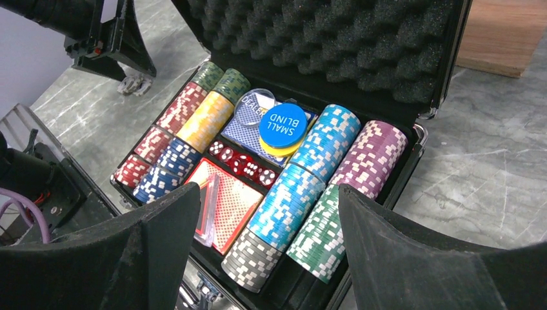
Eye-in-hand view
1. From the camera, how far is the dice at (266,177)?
27.4 cm.
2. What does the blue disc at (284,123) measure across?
4.9 cm.
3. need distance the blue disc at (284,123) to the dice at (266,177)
5.7 cm.
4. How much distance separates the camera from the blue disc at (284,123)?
28.0 cm.
